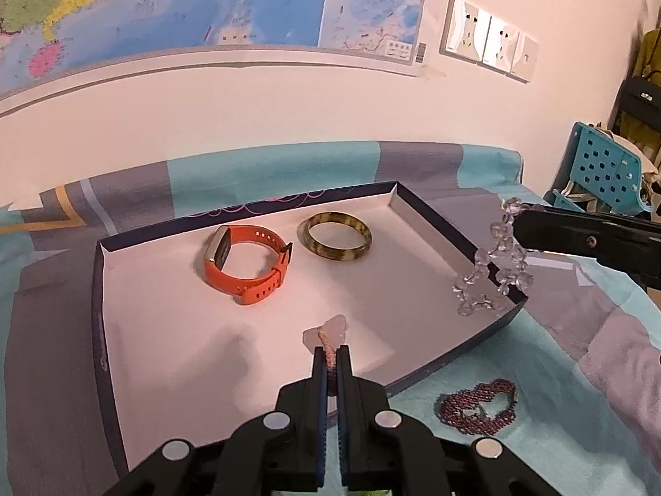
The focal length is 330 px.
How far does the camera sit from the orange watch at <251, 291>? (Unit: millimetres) 214
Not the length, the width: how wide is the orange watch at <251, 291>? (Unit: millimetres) 63
